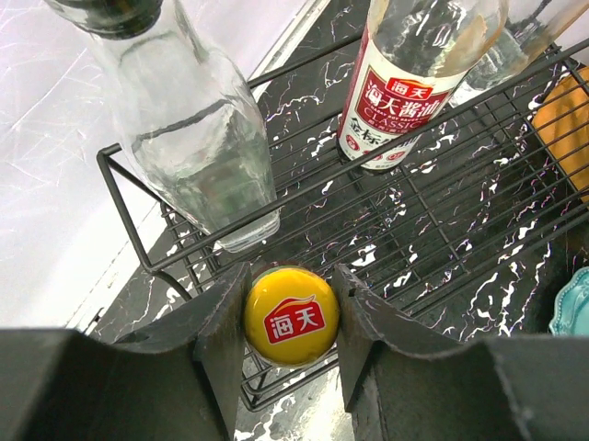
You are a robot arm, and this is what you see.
Does aligning the hand with the plate near x=569, y=321 involve moving right? Write 1 for yes and 0 for no.

1

Along the approach direction, how far must the gripper still advance to reach the plate near x=569, y=321? No need to be exact.

4 in

